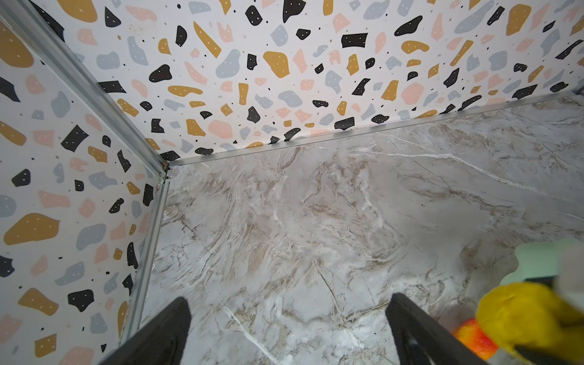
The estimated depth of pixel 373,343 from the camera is 319 millimeters.
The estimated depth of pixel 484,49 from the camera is 458 millimeters.
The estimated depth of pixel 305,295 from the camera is 363 millimeters.
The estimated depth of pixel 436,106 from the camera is 565 millimeters.
